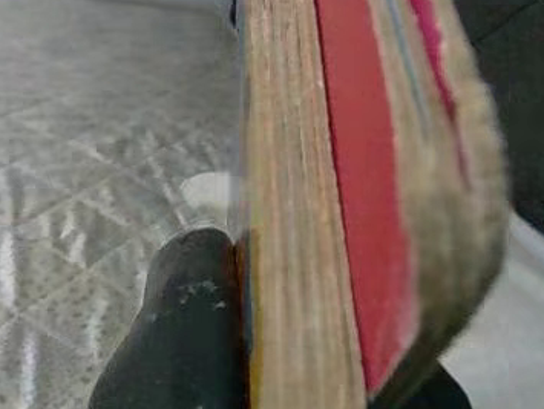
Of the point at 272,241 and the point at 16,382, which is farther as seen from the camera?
the point at 16,382

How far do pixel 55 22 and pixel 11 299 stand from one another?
0.698 m

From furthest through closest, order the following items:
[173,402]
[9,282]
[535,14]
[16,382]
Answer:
[535,14] → [9,282] → [16,382] → [173,402]

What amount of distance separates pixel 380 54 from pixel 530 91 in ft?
2.205

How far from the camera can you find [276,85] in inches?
3.14

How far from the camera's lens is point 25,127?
797 millimetres

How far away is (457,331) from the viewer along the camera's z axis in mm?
65

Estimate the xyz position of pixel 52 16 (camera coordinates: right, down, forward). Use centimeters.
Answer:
(-40.0, -34.4, 112.0)

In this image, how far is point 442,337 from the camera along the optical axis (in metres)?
0.065

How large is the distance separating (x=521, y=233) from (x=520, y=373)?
0.571 feet

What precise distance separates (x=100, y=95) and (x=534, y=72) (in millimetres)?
587

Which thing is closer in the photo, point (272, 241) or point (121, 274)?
point (272, 241)

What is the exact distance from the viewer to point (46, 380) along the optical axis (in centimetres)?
50.0

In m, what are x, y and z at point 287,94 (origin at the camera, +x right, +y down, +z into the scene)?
(0.002, -0.014, 0.079)

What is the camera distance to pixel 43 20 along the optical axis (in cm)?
109.0

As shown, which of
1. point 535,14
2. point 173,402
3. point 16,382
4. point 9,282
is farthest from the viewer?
point 535,14

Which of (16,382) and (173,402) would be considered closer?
(173,402)

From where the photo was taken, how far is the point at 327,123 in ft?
0.249

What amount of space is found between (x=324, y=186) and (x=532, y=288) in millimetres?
486

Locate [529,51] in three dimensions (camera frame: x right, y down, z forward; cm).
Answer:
(27.0, -16.1, 68.5)

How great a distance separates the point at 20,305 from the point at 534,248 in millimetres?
464

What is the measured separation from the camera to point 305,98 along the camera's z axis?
7.8 cm

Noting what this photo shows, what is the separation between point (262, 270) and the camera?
0.066 m
